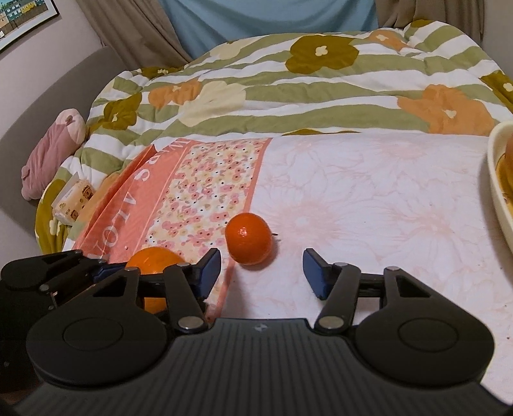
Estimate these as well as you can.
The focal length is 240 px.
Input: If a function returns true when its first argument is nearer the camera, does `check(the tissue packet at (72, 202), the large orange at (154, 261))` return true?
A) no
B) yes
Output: A
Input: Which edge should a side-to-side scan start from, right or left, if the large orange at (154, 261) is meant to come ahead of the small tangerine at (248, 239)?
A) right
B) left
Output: B
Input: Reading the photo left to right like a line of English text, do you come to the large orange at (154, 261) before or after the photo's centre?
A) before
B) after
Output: A
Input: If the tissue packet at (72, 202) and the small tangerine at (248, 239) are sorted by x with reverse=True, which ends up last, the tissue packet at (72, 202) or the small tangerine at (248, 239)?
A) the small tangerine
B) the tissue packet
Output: B
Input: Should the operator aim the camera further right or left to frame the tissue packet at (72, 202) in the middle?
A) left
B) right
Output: A
